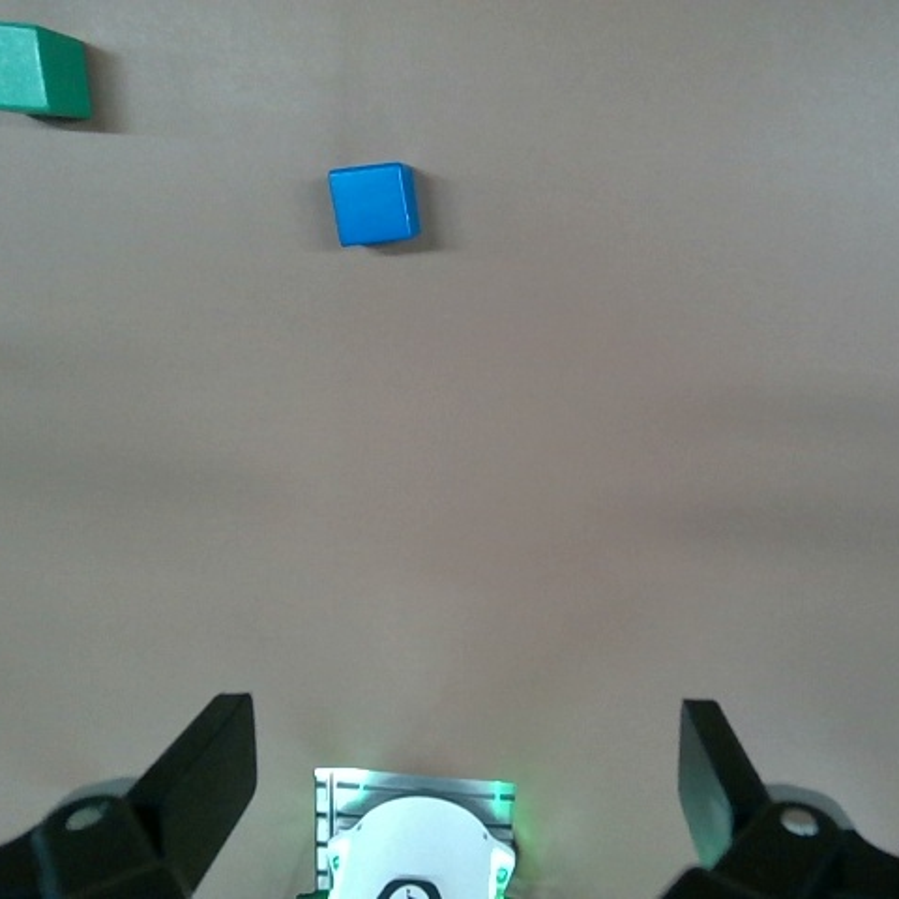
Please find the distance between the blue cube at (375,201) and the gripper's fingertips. 0.402 m
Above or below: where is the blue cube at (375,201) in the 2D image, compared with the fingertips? above
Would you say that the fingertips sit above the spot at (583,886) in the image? yes
